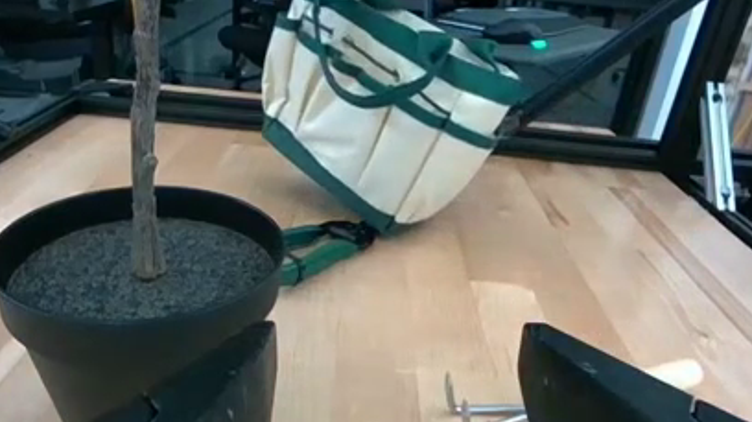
1. how wide is the bag at x=391, y=96, more than 8 centimeters? Write 1 for yes and 0 for no.
1
2. From where this photo was taken, how far away is the black pot? Measure in cm. Leave out the unit.
21.9
3. How far does the bag at x=391, y=96 lie from the point of view of this shot? Measure in cm. Leave out the unit.
45.1
